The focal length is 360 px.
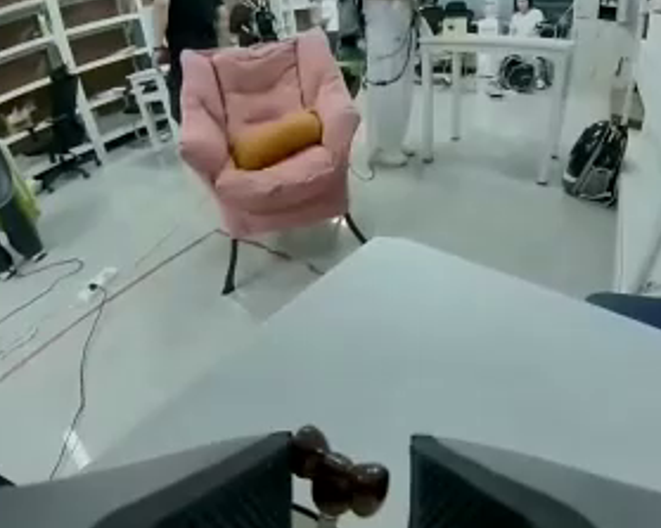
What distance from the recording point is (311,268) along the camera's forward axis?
5.015 feet

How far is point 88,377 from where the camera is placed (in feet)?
3.930

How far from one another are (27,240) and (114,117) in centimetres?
301.4

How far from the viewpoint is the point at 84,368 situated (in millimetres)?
1236

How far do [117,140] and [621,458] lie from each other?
528.6 cm

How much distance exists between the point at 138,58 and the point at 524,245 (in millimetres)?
5093

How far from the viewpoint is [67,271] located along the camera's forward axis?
1833 millimetres

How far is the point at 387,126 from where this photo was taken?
226.2cm

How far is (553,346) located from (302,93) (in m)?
1.554

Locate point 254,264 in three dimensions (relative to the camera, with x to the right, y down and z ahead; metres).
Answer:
(-0.346, 0.000, 1.623)

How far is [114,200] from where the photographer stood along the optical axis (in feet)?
8.505

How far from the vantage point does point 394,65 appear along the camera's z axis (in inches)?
80.03

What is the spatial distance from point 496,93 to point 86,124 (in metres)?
4.842

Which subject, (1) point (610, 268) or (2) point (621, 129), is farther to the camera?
(2) point (621, 129)

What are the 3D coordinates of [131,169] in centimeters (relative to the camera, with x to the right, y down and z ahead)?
(-190.2, -89.9, 317.0)

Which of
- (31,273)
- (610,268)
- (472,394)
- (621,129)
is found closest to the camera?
(472,394)

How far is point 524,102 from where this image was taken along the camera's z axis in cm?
346.7

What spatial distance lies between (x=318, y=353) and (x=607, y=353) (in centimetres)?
22.9

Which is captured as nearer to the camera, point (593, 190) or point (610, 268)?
point (610, 268)

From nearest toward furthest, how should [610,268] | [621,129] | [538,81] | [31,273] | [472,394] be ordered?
[472,394] → [610,268] → [621,129] → [31,273] → [538,81]

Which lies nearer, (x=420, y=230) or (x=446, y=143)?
(x=420, y=230)

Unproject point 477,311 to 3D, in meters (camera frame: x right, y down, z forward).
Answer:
(0.125, 0.041, 0.289)

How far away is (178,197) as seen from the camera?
7.858ft
